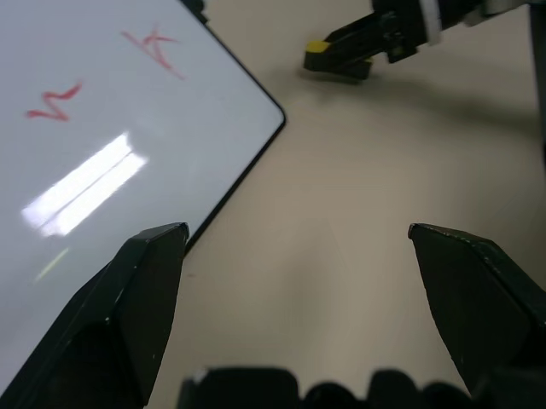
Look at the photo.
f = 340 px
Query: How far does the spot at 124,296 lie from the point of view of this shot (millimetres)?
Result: Looks like 62mm.
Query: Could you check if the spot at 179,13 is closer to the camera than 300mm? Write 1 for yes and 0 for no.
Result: 1
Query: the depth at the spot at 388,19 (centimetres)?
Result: Approximately 25.1cm.
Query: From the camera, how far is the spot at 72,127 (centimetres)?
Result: 17.8cm.
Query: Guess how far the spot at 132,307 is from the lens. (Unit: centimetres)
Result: It's about 6.4cm away.
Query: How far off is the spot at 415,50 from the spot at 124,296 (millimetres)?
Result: I'd say 280mm.
